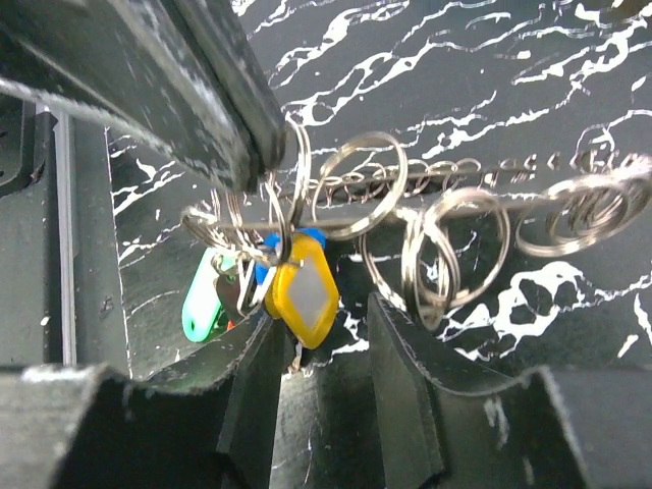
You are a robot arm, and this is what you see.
(1) Which way should a wrist camera swing, left or right, to re-center its view from the green tag seen at (x=202, y=315) to the yellow tag seen at (x=316, y=313)?
Solution: right
(2) If this photo were rotated 90 degrees counterclockwise, would the green tag seen at (x=202, y=315) end up nearer the bottom or top?
Solution: bottom
